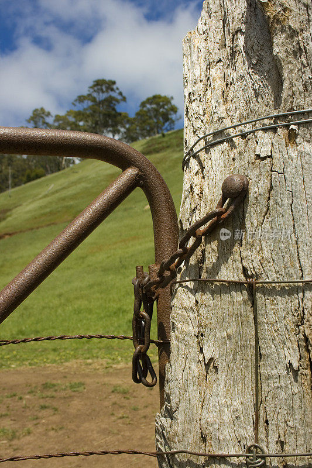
the rusty chain at <169, 274> distance from the surface at <274, 234>: 7.3 inches
the rusty chain distance from lens: 35.8 inches
range the surface at <280, 74> to the surface at <280, 261>: 9.7 inches
the surface at <280, 261> depth value: 31.1 inches
depth reading for the surface at <274, 234>: 31.2 inches
measured depth of the surface at <280, 74>: 32.0 inches
